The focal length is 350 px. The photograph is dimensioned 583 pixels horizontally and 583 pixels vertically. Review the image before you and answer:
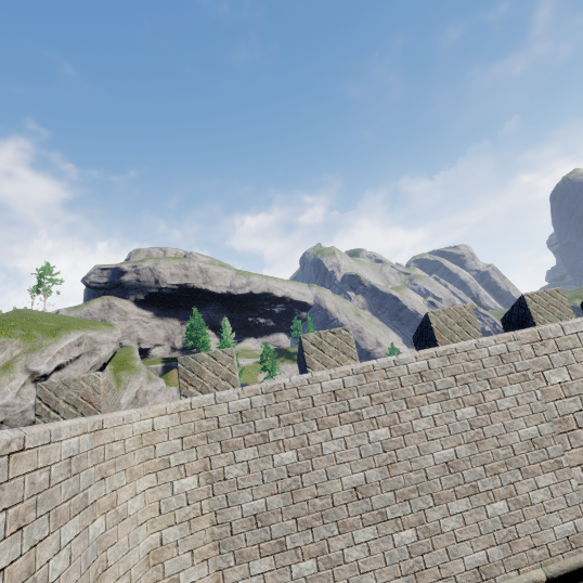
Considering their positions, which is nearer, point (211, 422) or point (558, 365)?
point (211, 422)

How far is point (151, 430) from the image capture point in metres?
3.71

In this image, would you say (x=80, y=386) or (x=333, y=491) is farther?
(x=80, y=386)

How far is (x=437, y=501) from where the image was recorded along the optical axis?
4050 millimetres

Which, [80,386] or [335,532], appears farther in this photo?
[80,386]

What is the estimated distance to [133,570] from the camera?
3150 millimetres

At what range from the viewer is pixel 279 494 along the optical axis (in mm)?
3866

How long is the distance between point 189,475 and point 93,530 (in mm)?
1081

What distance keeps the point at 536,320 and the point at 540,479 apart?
22.2 feet

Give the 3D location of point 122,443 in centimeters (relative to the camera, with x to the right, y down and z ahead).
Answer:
(-157, 141, 333)

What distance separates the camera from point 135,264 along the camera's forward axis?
257 ft

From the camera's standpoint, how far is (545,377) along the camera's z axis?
462 centimetres

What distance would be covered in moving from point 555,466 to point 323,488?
2857 mm

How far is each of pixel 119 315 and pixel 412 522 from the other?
265ft

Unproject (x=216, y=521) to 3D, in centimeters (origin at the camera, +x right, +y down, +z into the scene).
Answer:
(-78, 236, 373)

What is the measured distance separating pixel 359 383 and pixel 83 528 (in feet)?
9.60

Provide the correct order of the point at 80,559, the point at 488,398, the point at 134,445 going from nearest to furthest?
1. the point at 80,559
2. the point at 134,445
3. the point at 488,398

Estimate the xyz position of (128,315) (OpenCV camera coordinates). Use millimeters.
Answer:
(-35679, 5241, 76288)

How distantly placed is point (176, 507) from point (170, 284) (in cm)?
7908

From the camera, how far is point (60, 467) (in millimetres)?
2399

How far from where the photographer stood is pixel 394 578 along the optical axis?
3.80 meters

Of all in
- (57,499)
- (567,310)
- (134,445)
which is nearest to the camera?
(57,499)

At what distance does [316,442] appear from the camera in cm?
405
